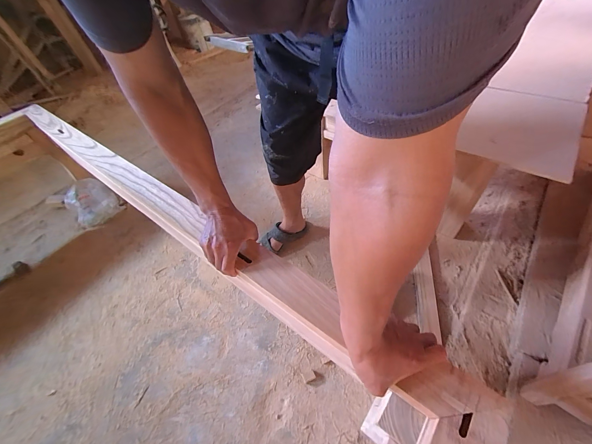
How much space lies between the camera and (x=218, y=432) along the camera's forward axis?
71.5cm

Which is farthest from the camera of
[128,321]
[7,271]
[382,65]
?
[7,271]

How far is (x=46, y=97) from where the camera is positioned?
1860 mm

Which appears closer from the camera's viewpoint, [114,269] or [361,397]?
[361,397]

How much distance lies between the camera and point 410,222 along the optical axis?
0.185m

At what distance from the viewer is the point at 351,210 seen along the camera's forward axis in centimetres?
20.9

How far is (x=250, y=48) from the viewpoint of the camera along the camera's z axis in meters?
1.307

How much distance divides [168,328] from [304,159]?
75.7 cm

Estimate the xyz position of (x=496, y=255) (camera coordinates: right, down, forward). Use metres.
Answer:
(0.744, 0.124, 0.949)

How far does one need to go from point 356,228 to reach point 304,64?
41.4 cm

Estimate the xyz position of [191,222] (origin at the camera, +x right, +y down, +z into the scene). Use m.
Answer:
(-0.245, 0.000, 0.600)

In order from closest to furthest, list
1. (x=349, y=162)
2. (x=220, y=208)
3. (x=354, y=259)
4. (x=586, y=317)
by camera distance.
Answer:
(x=349, y=162), (x=354, y=259), (x=220, y=208), (x=586, y=317)

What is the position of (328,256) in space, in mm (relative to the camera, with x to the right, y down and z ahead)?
(132, 140, 1053)

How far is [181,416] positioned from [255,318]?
0.337 meters

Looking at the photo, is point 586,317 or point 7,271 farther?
point 7,271

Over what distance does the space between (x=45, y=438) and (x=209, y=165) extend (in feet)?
3.141

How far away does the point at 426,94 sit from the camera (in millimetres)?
131

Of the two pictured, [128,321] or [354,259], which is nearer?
[354,259]

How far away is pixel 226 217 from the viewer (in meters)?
0.495

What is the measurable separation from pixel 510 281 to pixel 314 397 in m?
0.749

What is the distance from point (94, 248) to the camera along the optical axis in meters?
1.142

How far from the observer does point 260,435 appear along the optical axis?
703 millimetres

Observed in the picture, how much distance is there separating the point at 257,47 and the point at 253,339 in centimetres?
82.9
